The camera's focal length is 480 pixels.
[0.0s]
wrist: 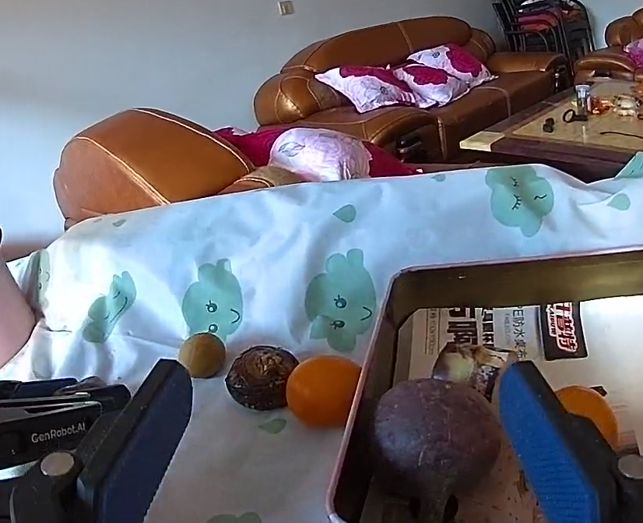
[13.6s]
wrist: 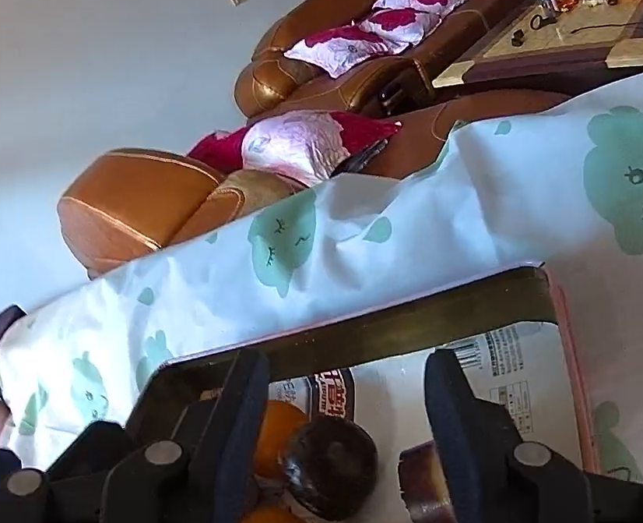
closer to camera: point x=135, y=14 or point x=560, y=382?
Point x=560, y=382.
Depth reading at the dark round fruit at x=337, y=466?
162 mm.
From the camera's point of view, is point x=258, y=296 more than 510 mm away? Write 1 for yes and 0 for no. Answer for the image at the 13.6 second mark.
0
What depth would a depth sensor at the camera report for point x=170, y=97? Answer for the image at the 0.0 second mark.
2351 mm.
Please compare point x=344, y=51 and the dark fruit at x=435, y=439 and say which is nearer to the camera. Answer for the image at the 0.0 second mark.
The dark fruit at x=435, y=439.
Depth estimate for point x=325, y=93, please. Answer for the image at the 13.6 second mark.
2065 mm.
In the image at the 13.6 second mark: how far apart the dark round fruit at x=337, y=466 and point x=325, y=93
2076 mm.
